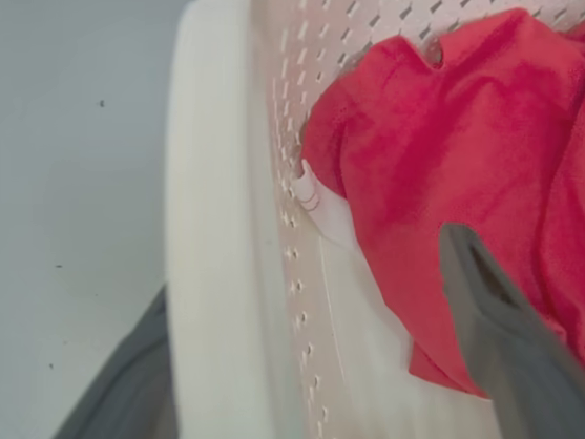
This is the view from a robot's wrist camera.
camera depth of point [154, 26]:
23.3 centimetres.
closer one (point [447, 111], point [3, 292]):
Point [447, 111].
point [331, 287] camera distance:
20.6 centimetres.
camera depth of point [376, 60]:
17.1 centimetres.
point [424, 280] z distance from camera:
18.1 centimetres.
